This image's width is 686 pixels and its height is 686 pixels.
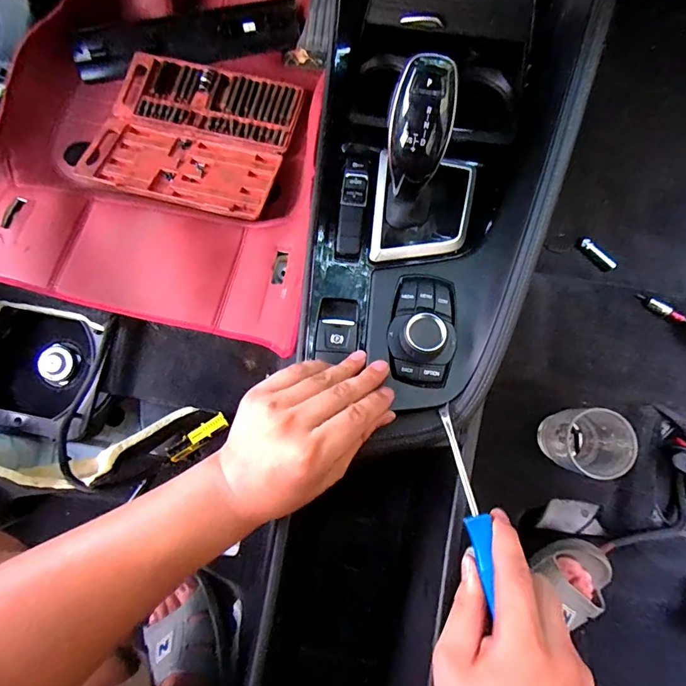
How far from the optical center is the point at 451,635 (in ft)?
0.917

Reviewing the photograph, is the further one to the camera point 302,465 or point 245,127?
point 245,127

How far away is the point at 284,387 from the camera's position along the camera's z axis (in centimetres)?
31.7

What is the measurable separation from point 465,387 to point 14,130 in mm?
807

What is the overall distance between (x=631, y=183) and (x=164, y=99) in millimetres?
837

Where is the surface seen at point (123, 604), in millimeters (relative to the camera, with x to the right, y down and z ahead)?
(-144, 172, 272)

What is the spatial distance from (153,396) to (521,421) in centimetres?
56.4

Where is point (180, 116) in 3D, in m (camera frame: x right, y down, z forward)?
(-0.285, -0.397, 0.722)

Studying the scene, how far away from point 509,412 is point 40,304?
28.87 inches

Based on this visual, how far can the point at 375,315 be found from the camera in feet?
1.238

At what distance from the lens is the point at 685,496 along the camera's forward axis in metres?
0.632

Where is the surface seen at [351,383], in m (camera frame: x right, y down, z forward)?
(0.007, 0.032, 0.319)

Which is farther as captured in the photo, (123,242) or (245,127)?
(245,127)

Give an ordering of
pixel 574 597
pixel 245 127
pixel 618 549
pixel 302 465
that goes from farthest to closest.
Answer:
pixel 245 127
pixel 618 549
pixel 574 597
pixel 302 465

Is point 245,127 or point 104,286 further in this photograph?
point 245,127

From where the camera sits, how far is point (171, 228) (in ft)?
2.116

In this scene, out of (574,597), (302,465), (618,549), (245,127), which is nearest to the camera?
(302,465)

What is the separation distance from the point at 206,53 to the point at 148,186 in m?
0.304

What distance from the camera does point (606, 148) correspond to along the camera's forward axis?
0.721 meters

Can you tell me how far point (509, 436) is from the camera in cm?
61.8

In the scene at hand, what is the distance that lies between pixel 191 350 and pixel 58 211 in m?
0.291

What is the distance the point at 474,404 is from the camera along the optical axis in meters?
0.351

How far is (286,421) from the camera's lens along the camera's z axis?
281mm
